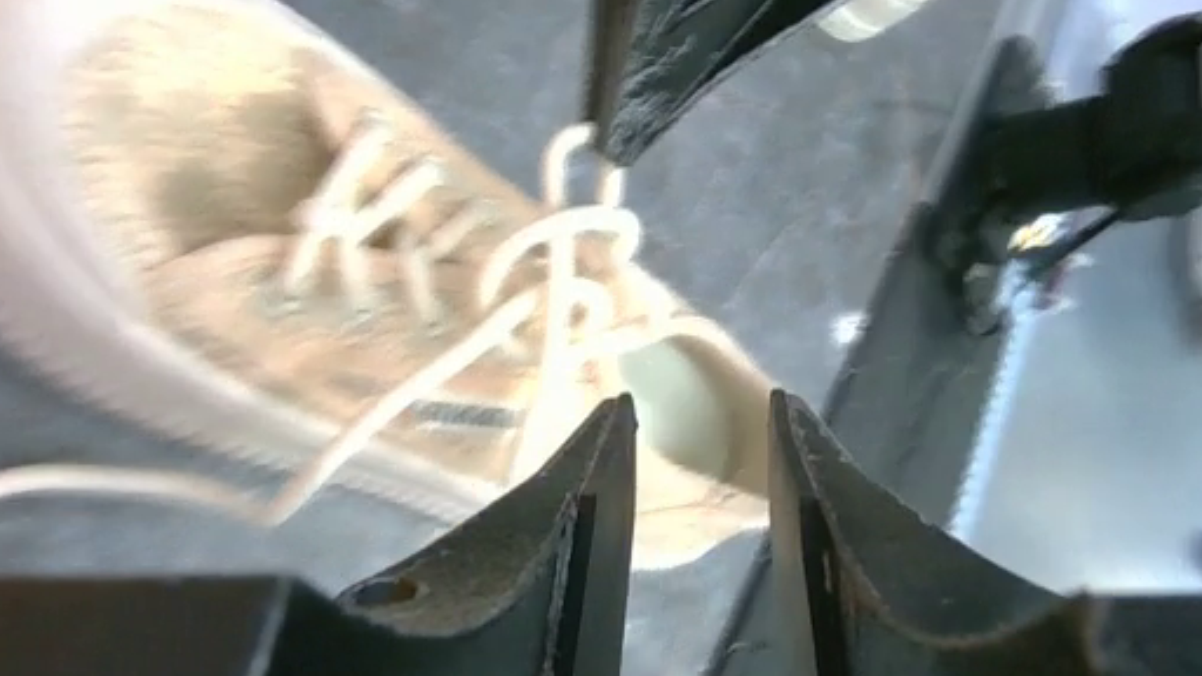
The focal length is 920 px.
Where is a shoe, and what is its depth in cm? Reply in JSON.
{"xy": [219, 231], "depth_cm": 20.8}
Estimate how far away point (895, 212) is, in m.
0.477
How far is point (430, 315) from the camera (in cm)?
21.5
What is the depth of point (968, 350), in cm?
51.6
